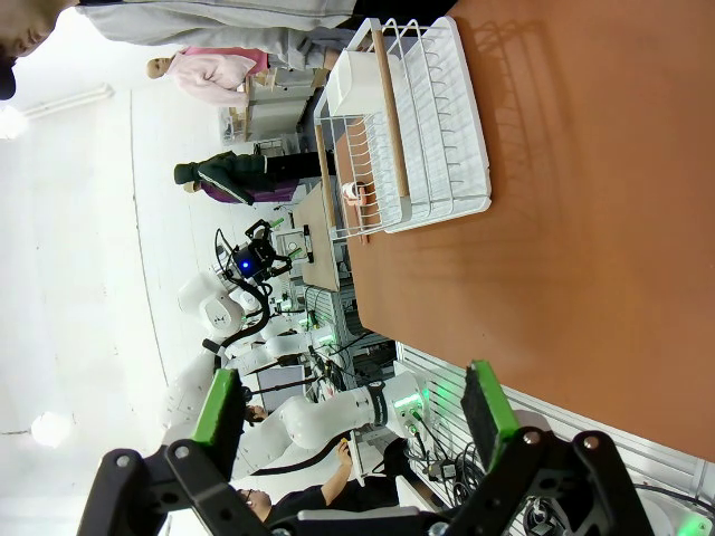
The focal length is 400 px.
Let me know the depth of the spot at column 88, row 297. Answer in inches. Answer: 118.2 inches
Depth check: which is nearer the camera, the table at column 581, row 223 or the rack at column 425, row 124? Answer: The table
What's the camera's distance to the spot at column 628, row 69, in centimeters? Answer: 29.7 centimeters
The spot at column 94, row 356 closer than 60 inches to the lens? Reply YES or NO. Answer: NO
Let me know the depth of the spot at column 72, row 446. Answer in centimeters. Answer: 286.3 centimeters
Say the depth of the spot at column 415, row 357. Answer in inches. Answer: 45.2 inches
